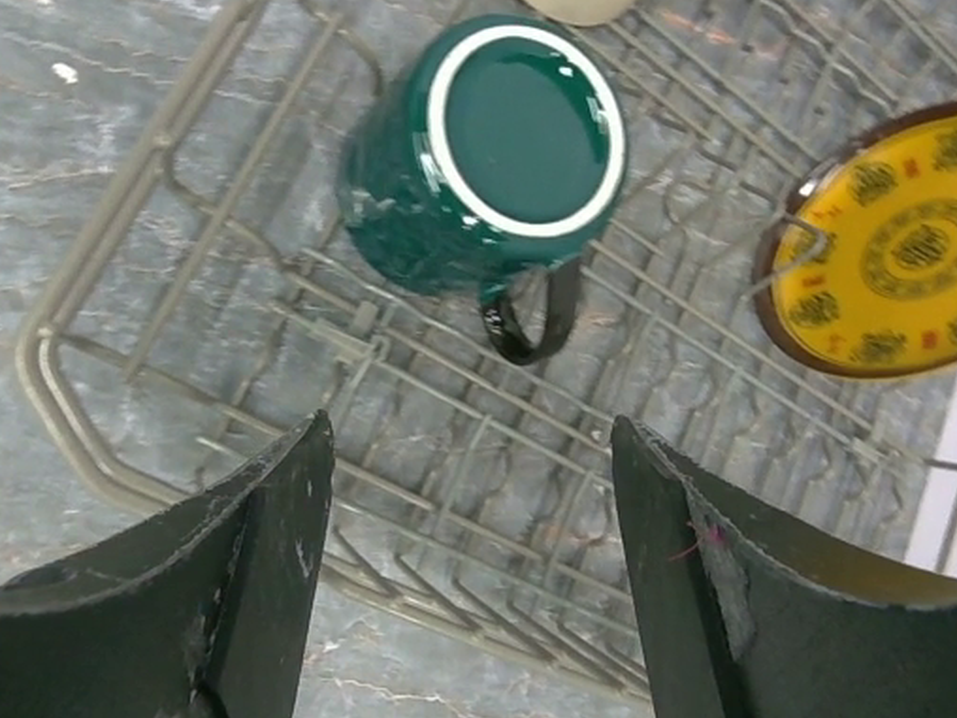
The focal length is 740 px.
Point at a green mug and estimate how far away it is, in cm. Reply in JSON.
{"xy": [486, 161], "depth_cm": 22.9}
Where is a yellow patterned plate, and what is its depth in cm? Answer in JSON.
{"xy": [950, 215], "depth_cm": 33.8}
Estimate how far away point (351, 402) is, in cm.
29.9
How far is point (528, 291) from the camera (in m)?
0.334
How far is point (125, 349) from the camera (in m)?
0.271
